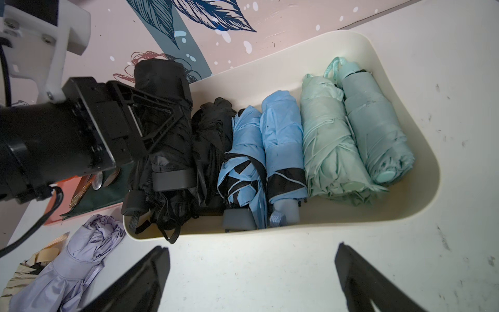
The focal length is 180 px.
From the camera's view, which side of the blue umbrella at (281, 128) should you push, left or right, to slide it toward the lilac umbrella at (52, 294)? right
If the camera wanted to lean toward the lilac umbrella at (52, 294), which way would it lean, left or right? left
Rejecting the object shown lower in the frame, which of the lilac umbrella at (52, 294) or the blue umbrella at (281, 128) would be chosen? the blue umbrella
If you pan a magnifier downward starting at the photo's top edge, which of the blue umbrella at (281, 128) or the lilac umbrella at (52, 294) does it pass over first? the blue umbrella
